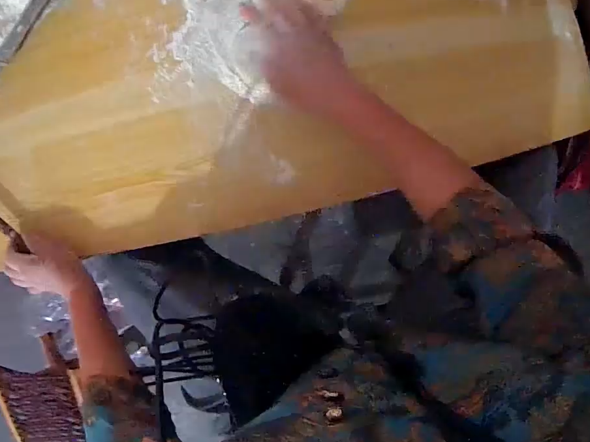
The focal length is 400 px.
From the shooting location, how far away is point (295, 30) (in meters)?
0.401

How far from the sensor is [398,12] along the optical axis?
46.5cm

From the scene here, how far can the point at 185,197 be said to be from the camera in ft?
1.509

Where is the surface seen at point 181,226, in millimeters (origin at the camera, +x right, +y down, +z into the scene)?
(-134, 8, 465)

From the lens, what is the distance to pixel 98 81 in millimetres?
431

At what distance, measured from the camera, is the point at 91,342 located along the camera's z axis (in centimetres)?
40.5

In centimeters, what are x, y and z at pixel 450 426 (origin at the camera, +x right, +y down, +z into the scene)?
(9.7, 12.7, 20.9)

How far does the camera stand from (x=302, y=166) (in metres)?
0.469

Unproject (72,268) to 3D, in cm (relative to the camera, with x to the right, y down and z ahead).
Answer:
(-26.7, 6.6, 43.5)

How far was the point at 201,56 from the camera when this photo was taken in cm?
44.5

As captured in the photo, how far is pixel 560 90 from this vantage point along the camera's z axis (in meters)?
0.504

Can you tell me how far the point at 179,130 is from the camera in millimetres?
455
